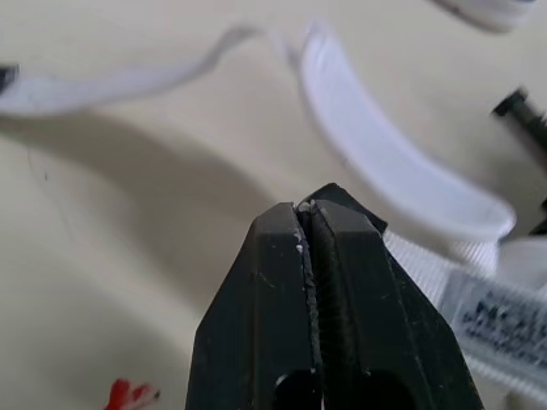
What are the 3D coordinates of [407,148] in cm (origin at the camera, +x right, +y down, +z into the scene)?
(4.0, -1.7, 15.3)

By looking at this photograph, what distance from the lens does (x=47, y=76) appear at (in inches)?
6.78

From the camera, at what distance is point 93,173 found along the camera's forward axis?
15.7 cm

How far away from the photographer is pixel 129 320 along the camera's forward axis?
135 mm

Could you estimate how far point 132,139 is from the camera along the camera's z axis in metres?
0.170

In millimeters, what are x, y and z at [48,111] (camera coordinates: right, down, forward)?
(-73, -30, 164)

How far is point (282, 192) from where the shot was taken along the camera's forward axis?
0.592 feet

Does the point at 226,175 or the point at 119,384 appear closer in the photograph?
the point at 119,384

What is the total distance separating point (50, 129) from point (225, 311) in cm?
12.0

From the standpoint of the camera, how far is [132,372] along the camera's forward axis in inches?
5.05

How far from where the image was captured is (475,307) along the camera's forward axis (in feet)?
0.320

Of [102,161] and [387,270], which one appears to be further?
[102,161]

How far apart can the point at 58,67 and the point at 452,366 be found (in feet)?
0.538

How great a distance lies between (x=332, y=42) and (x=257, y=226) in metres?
0.089

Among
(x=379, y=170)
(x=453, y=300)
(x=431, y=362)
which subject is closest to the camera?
(x=431, y=362)

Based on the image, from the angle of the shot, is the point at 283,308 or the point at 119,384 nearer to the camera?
the point at 283,308

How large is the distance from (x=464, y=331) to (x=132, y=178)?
10.8 centimetres

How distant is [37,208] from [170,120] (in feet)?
0.185

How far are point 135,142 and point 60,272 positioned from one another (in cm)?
5.2

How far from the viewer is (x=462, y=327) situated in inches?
3.74

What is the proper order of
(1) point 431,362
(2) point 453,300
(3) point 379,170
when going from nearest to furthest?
(1) point 431,362 < (2) point 453,300 < (3) point 379,170

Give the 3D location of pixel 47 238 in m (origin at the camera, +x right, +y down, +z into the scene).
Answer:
(-0.062, 0.009, 0.140)

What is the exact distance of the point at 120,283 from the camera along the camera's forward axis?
0.460 feet
